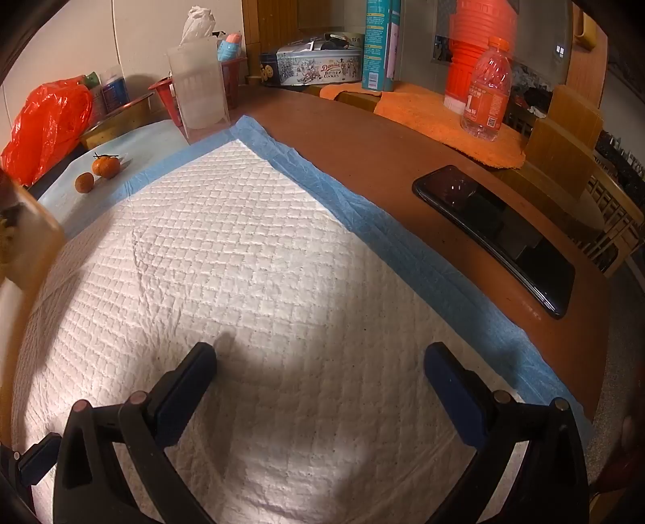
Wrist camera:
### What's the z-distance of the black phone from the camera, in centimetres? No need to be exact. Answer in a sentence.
The distance between the lens and the black phone is 15 cm.

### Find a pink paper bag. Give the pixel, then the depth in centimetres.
I can't answer that: there isn't a pink paper bag in the photo.

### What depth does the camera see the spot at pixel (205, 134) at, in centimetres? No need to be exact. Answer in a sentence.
The camera depth at the spot at pixel (205, 134) is 28 cm.

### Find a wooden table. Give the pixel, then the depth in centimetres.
(383, 161), 22 cm

